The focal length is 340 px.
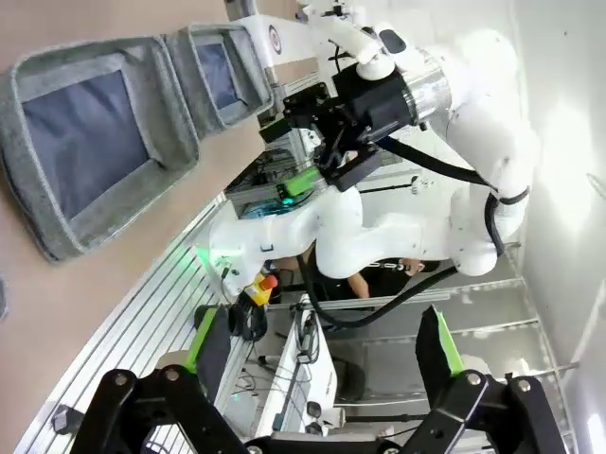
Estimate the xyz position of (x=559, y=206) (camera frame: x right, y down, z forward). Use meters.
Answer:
(2.216, -0.229, 2.438)

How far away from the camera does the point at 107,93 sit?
0.410 metres

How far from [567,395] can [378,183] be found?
2.748 metres

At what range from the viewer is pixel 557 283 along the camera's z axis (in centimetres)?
255.2

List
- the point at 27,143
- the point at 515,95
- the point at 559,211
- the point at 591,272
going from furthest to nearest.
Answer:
1. the point at 515,95
2. the point at 559,211
3. the point at 591,272
4. the point at 27,143

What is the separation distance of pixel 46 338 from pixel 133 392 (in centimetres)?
32.3

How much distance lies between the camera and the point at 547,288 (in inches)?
108.69

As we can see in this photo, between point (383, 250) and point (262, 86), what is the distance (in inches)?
19.28

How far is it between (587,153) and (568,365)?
1745 mm

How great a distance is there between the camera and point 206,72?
677 millimetres

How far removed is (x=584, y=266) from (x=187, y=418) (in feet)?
9.656

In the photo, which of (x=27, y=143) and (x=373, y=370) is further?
(x=373, y=370)

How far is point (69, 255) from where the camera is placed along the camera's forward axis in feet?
0.992

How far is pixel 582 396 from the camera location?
189.5 centimetres

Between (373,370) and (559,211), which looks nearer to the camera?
(559,211)

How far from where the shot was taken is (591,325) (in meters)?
1.901

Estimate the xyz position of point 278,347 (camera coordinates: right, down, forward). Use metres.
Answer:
(-0.092, 0.386, 1.110)

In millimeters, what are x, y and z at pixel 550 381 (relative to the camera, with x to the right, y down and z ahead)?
(2136, 1304, 2262)

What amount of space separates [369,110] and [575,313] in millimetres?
2949

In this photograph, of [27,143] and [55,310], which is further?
[55,310]

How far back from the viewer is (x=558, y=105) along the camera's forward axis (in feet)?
6.997

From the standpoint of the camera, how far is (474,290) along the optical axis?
11.126 feet

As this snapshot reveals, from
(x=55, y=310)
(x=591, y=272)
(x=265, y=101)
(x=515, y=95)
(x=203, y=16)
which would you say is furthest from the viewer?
(x=515, y=95)
